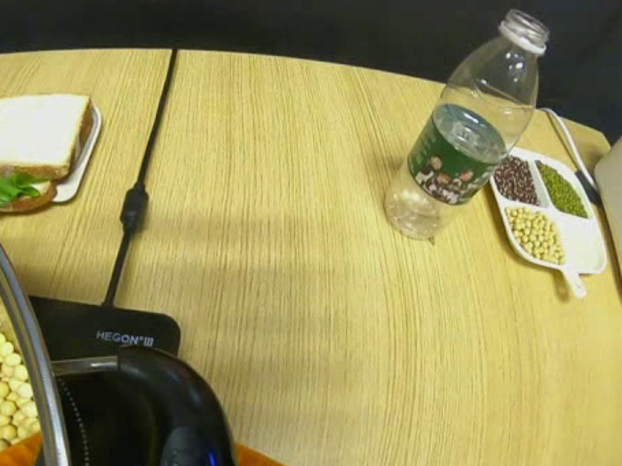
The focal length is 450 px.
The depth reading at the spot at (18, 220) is 30.4 centimetres.
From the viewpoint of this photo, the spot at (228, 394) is 27.8 centimetres away.
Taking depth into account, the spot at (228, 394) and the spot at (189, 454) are 19.3 centimetres apart.
